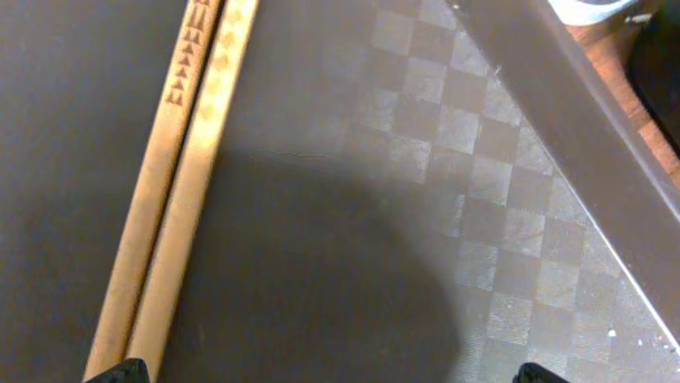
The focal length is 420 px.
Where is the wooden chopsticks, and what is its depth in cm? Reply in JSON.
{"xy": [181, 195], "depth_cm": 10.9}
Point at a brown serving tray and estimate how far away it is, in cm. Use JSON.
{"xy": [563, 104], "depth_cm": 12.2}
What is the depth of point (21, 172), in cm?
11.1
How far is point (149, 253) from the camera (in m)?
0.108
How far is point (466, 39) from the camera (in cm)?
12.8
